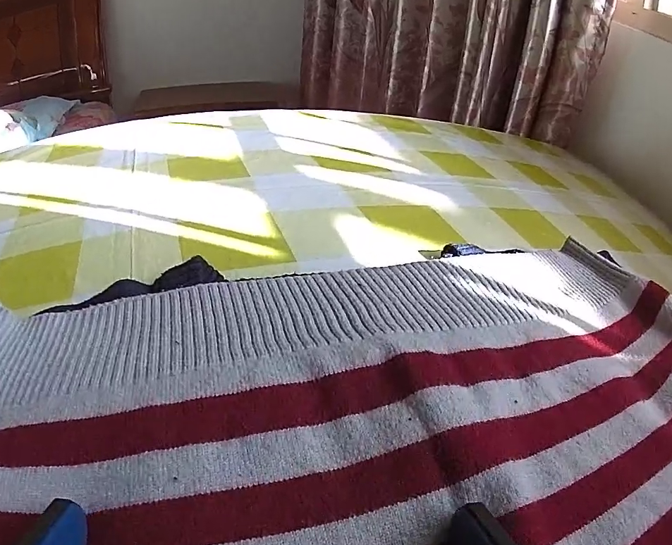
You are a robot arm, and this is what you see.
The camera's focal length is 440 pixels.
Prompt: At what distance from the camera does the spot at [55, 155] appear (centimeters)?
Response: Approximately 33.6 cm.

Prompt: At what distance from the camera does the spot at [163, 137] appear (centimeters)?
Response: Approximately 36.7 cm.

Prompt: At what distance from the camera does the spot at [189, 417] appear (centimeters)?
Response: Approximately 11.4 cm.

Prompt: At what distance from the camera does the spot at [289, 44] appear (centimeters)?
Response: Approximately 154.6 cm.

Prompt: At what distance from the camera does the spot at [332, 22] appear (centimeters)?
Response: Approximately 127.2 cm.

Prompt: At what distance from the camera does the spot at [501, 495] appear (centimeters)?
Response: Approximately 10.5 cm.

